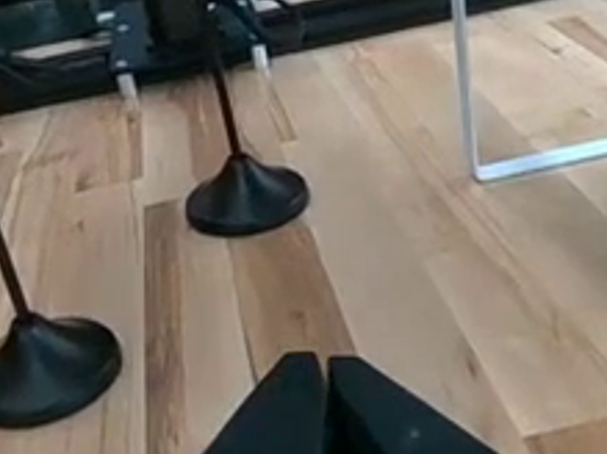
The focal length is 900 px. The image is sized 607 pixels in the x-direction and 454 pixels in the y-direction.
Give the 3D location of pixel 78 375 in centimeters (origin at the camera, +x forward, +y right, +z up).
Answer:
(37.8, -9.6, -6.3)

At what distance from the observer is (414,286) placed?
0.414 metres

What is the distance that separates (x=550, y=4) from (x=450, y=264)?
0.385 meters

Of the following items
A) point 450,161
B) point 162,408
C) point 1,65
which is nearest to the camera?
point 162,408

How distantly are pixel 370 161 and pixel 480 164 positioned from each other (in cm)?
6.4

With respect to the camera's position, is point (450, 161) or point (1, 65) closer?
point (450, 161)

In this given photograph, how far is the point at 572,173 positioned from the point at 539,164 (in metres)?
0.019

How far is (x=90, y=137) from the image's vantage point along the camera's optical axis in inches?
24.96

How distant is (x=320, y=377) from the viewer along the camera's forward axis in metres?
0.098

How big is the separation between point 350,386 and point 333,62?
2.001 feet

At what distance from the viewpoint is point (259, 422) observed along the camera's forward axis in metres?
0.084

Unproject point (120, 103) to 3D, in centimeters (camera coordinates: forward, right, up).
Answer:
(68.7, -14.2, 9.5)

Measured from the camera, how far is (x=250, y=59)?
2.366ft

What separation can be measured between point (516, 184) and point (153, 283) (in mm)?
197

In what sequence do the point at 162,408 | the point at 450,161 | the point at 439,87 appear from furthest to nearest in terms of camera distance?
the point at 439,87
the point at 450,161
the point at 162,408

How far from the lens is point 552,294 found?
0.394 metres

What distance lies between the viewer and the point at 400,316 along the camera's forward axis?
0.396 metres

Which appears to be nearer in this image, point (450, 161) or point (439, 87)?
point (450, 161)

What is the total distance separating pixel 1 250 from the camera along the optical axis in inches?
14.31

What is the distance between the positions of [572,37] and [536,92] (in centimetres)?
10.4

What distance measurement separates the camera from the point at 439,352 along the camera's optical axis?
0.371m

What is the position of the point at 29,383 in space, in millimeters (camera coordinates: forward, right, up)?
(373, -116, -66)

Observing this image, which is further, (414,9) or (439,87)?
(414,9)
